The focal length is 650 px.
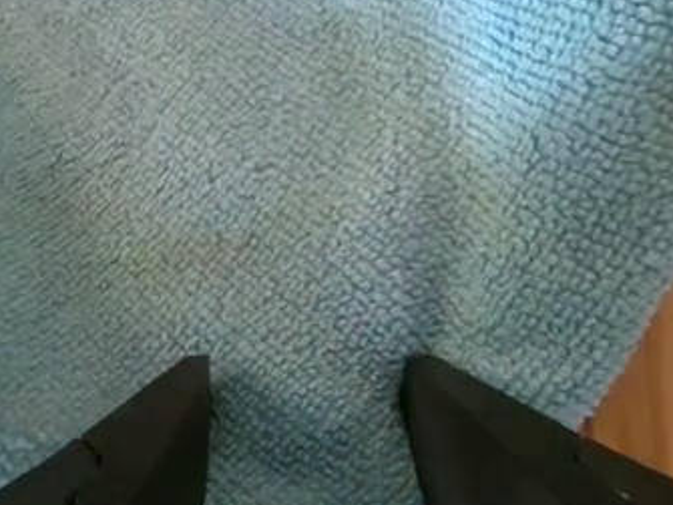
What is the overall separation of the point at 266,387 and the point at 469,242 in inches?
1.54

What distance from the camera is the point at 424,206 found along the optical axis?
108 mm

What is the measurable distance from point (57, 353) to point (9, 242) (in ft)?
0.075

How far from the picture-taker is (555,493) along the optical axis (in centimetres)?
6.6

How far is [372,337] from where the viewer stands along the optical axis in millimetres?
102

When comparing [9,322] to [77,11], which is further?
[77,11]

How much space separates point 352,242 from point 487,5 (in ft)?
0.151

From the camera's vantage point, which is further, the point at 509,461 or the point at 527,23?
the point at 527,23

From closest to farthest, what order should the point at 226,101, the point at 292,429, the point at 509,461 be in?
1. the point at 509,461
2. the point at 292,429
3. the point at 226,101

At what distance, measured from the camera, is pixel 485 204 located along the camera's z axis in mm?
107

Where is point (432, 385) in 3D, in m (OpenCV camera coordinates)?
(0.014, 0.019, 0.095)

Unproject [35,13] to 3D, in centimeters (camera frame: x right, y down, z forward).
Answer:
(-6.2, -4.9, 12.8)

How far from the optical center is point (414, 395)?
9.8cm

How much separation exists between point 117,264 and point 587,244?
0.076 m

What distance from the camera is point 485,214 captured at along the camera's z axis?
10.6 cm

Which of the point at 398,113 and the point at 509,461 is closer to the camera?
the point at 509,461

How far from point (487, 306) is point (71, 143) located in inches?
3.13

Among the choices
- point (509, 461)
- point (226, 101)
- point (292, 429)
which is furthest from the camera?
point (226, 101)

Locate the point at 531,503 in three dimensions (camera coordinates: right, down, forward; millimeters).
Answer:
(20, 26, 70)

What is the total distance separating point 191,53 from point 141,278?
0.045m

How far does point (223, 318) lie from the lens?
10.5 cm

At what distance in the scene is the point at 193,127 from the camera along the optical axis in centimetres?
11.7

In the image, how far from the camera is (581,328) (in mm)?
100
